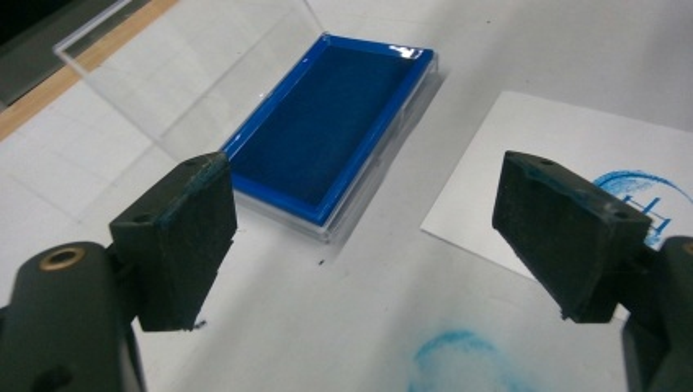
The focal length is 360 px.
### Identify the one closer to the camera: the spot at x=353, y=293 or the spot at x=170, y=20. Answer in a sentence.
Between the spot at x=353, y=293 and the spot at x=170, y=20, the lens is nearest to the spot at x=353, y=293.

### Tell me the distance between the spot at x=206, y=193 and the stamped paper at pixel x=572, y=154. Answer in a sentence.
The 3D distance between the spot at x=206, y=193 and the stamped paper at pixel x=572, y=154 comes to 173 mm.

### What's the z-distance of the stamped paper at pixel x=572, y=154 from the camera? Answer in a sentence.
Looking through the camera, the stamped paper at pixel x=572, y=154 is about 176 mm away.

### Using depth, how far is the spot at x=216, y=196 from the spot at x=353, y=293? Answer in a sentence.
The spot at x=353, y=293 lies at a distance from the spot at x=216, y=196 of about 88 mm.

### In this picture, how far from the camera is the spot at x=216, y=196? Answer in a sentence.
Relative to the camera, the spot at x=216, y=196 sits at a depth of 93 mm.

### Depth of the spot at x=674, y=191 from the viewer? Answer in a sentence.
From where the picture was taken, the spot at x=674, y=191 is about 155 mm away.

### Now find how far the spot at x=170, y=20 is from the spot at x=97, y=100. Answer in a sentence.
The 3D distance between the spot at x=97, y=100 and the spot at x=170, y=20 comes to 119 mm.

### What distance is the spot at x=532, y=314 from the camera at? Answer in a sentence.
The scene depth at the spot at x=532, y=314 is 140 mm.

